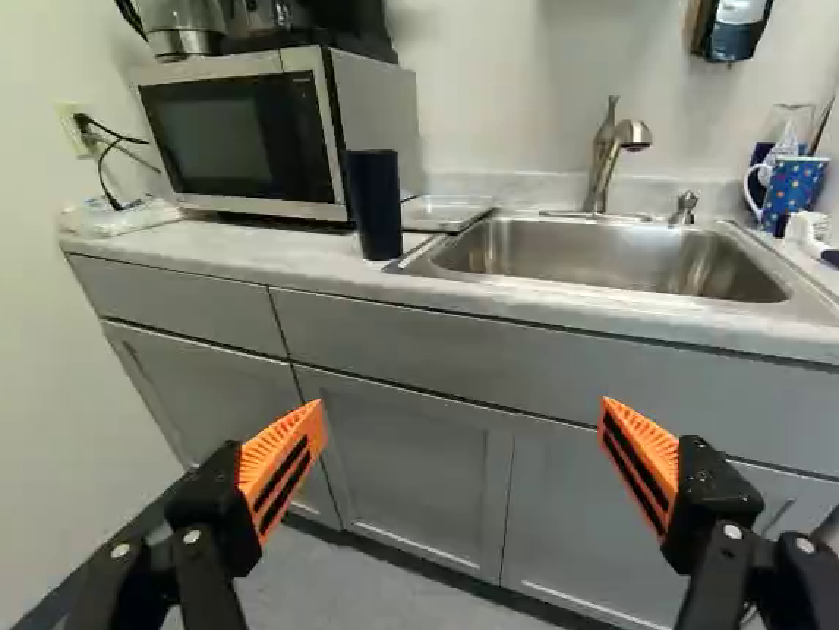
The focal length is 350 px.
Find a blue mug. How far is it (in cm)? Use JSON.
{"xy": [798, 178], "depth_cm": 65.0}
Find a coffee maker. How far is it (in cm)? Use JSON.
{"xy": [192, 9], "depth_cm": 69.7}
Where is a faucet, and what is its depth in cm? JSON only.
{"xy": [631, 134], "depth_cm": 60.6}
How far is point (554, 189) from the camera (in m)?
0.941
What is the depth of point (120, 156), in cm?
87.0
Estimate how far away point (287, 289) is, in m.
0.598
